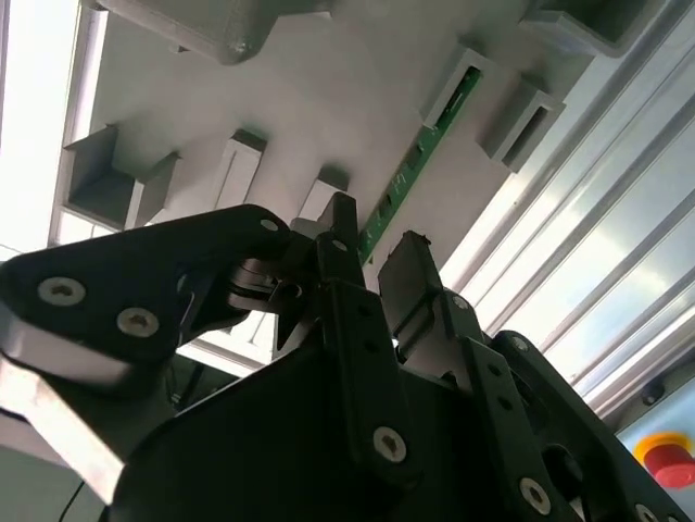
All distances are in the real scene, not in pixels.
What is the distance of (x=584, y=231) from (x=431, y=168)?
101 mm

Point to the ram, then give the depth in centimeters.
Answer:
(419,163), 20.4 centimeters

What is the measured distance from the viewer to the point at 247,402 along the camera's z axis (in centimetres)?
6.9

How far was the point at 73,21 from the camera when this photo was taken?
0.202 m

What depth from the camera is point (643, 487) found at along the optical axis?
0.278 ft

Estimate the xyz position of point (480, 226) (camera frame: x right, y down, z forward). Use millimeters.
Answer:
(78, -18, 248)

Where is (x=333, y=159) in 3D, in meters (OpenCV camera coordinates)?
(-0.006, -0.051, 0.223)

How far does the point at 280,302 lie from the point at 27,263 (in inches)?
2.24

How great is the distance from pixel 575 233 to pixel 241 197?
0.190 meters

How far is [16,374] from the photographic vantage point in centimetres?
6.5

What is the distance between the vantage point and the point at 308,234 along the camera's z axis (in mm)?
126

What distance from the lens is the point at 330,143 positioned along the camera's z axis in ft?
0.718

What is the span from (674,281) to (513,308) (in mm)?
96

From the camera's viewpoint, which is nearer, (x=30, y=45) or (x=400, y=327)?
(x=400, y=327)

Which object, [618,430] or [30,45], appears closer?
[30,45]

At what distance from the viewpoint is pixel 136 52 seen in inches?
7.89

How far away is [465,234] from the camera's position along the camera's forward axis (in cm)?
24.4

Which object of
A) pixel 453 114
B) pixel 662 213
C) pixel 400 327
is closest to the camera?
pixel 400 327
